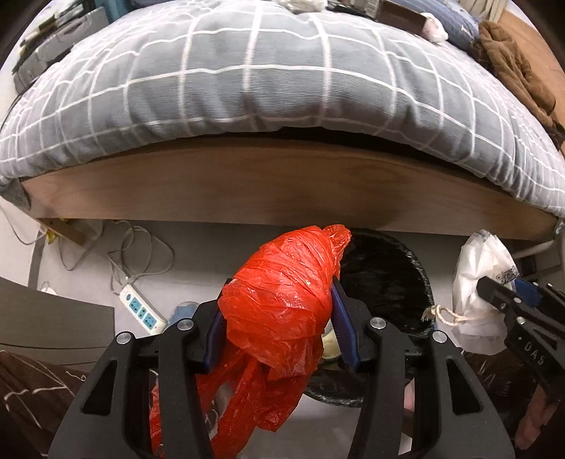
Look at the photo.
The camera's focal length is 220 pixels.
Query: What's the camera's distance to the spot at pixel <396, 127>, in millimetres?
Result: 129 millimetres
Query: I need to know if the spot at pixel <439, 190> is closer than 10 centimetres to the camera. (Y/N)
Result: N
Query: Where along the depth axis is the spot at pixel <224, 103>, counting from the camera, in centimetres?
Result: 11.9 centimetres
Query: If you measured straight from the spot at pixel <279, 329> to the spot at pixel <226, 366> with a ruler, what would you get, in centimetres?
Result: 2.9 centimetres
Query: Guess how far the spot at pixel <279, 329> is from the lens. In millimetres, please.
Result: 79 millimetres
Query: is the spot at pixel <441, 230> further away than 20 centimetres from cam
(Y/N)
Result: Y
